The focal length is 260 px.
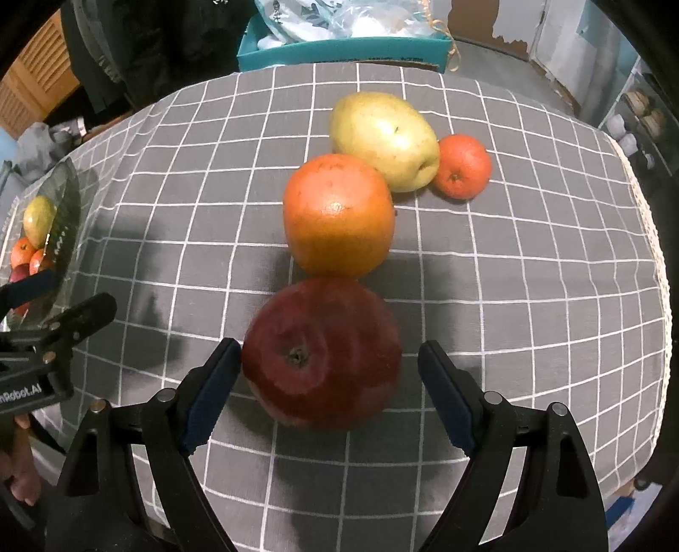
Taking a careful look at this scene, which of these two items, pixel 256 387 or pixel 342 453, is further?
pixel 342 453

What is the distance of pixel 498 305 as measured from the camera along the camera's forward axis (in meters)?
0.142

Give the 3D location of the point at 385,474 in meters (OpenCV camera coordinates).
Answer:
(0.031, 0.108, 0.109)

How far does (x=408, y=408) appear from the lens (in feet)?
0.416

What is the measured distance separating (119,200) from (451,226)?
10.71 inches

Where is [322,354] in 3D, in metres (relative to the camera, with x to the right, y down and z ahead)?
(-0.002, 0.027, 0.085)

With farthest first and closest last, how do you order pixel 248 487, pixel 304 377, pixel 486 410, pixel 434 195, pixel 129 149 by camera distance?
pixel 129 149 > pixel 434 195 > pixel 248 487 > pixel 304 377 > pixel 486 410

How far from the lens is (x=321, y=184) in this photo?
0.105 meters

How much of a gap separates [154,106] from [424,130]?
305 mm

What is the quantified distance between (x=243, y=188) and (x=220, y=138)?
0.067 m

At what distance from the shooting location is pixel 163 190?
0.179 metres

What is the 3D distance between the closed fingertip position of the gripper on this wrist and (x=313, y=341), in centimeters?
4.5

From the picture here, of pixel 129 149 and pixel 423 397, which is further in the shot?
pixel 129 149

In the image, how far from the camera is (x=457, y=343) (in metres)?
0.138

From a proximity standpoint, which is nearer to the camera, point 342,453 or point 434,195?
point 342,453

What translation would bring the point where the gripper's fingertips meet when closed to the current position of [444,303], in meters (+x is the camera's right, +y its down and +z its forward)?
(0.070, -0.019, 0.018)

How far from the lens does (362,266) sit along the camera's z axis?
0.384ft

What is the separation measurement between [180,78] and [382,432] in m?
0.765

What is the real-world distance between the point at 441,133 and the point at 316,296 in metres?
0.181

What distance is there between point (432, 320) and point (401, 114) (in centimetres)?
11.9

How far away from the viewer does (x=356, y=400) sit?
0.273ft

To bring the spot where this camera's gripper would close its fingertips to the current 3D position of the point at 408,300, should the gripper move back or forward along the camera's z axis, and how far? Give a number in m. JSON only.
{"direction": "forward", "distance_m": 0.021}

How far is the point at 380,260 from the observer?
0.122 meters

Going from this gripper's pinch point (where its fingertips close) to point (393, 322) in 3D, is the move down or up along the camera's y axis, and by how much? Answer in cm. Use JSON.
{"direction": "up", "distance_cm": 1.8}

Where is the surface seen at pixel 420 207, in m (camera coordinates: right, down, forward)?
(0.063, -0.047, 0.169)

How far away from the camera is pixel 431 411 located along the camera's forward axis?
4.89 inches

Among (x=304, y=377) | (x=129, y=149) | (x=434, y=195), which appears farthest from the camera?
(x=129, y=149)
